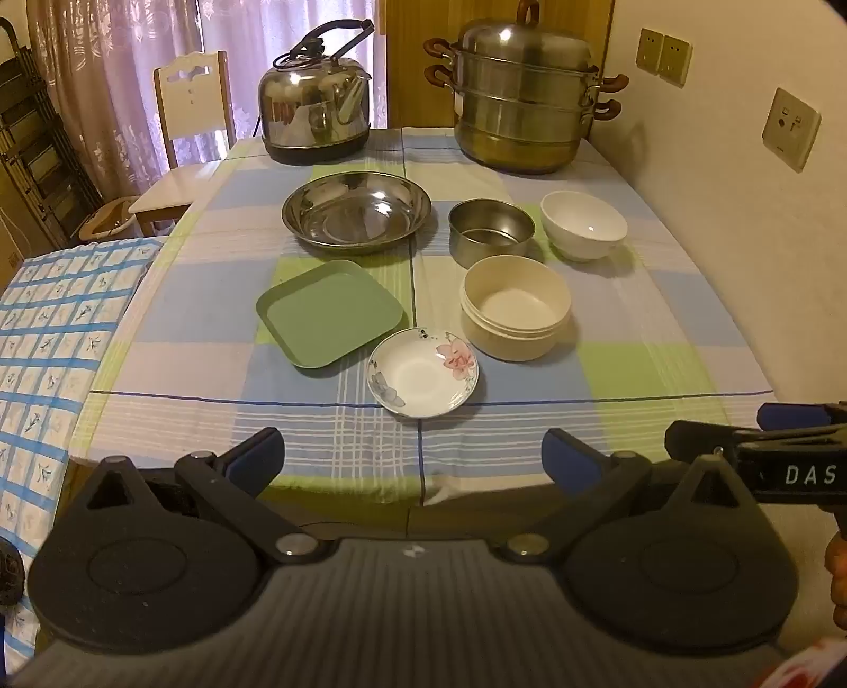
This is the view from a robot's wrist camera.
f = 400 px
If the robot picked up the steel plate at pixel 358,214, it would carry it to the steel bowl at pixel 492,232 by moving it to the right in the frame.
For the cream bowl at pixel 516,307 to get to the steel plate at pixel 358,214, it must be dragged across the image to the left.
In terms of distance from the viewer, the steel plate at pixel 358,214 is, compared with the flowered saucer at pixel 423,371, farther.
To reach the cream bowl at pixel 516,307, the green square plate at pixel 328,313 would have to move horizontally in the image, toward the right.
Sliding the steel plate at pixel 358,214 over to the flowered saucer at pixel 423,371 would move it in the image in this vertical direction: down.
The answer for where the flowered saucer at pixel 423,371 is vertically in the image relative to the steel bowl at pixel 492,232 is down.
